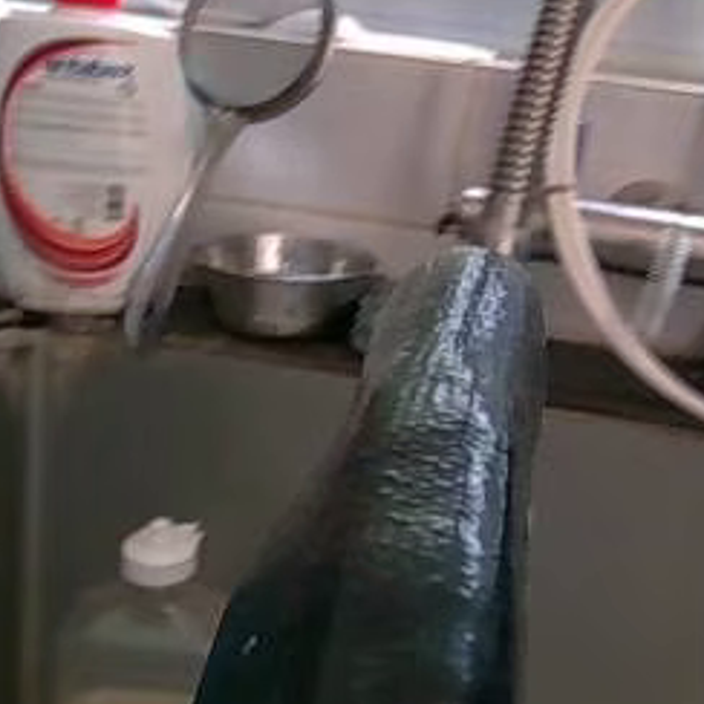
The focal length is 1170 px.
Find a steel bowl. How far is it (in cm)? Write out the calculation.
Pixel: (275, 284)
Endpoints: (206, 285), (367, 285)
Span in the image = 367 - 206 = 161 px
Real span ≈ 7.0 cm
Distance = focal length × real span / span in the image = 1170 × 7.0 / 161 = 50.9 cm
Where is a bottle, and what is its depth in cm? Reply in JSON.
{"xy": [134, 639], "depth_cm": 46.3}
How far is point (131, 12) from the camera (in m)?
0.512
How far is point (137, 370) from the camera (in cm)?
51.0
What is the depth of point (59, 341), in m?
0.511
